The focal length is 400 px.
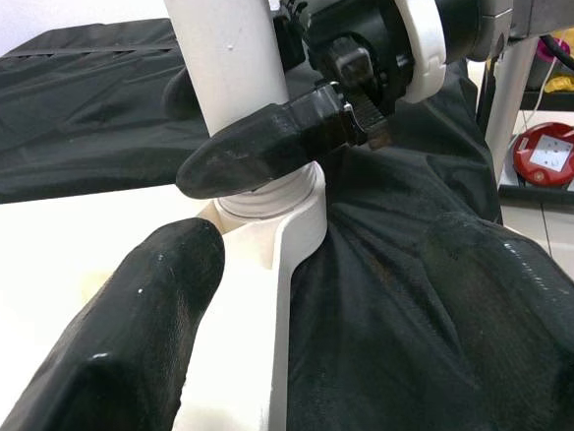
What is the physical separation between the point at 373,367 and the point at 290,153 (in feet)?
0.293

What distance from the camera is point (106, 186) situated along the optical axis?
0.843 ft

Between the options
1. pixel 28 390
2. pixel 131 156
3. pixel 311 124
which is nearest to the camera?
pixel 28 390

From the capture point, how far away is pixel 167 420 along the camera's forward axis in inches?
2.60

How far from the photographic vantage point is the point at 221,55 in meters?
0.154

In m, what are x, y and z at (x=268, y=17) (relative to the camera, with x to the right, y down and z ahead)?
(-0.007, -0.079, 0.156)

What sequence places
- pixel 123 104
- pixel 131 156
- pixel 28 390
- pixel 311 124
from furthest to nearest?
1. pixel 123 104
2. pixel 131 156
3. pixel 311 124
4. pixel 28 390

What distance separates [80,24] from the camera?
2.071 ft

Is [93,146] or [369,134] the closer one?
[369,134]

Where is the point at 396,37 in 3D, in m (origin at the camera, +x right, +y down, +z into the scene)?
(0.039, -0.064, 0.141)

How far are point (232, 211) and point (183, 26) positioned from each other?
8.1 centimetres

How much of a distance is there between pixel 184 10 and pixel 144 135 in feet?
0.531

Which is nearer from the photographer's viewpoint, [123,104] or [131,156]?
[131,156]

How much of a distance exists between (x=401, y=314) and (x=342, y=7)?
0.125 metres

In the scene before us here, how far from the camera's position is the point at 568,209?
1.101m

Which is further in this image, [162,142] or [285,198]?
[162,142]

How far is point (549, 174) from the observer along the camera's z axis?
1053mm

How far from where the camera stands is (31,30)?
0.561 meters

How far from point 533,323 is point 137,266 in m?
0.066

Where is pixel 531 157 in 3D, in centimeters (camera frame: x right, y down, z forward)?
(68.4, -16.1, 109.0)

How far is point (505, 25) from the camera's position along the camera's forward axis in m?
0.143

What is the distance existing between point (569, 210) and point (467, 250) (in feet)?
4.168

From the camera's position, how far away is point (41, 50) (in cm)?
55.5
